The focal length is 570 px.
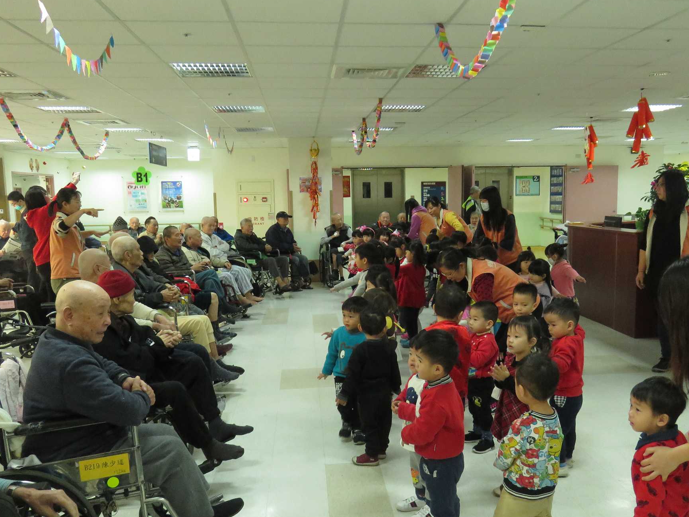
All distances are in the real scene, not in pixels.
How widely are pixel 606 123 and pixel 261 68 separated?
784cm

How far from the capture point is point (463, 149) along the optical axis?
16050 millimetres

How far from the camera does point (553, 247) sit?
576cm

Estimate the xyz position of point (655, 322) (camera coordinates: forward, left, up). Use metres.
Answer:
(5.97, -3.39, -0.70)

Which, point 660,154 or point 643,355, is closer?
point 643,355

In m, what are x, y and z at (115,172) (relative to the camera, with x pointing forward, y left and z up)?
(19.65, 7.57, 2.83)

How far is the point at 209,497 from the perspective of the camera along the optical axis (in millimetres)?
2982

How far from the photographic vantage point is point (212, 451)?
3106mm

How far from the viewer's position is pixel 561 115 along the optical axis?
31.8ft

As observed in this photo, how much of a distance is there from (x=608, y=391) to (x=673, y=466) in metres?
3.04

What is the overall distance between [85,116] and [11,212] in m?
8.49

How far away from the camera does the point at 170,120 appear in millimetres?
10143

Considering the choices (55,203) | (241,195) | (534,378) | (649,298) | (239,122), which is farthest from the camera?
(241,195)

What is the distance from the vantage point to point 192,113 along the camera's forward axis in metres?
9.37

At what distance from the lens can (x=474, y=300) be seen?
3.95 m

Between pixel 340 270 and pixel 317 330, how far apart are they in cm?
343

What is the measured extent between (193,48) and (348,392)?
346cm

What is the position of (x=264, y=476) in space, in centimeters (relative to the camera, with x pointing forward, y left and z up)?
(327, 46, -126)

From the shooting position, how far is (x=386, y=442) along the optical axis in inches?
134

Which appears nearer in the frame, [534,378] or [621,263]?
[534,378]

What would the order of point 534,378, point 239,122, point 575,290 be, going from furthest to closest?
point 239,122 > point 575,290 > point 534,378

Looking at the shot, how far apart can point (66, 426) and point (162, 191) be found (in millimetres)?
18228

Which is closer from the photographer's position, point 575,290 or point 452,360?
point 452,360
